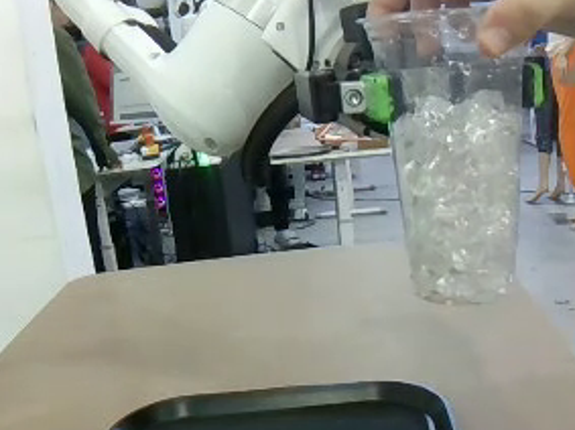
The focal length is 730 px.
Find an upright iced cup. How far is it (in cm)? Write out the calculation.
Position in the image: (456, 199)
Edge pixels: (397, 164), (520, 146)
Apparent size = sqrt((520 - 397)^2 + (164 - 146)^2) = 124 px
Actual size: about 6.4 cm
Depth = focal length * actual size / apparent size = 730 * 6.4 / 124 = 37.7 cm
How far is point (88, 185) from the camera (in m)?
2.588
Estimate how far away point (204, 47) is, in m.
0.594
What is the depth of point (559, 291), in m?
3.124
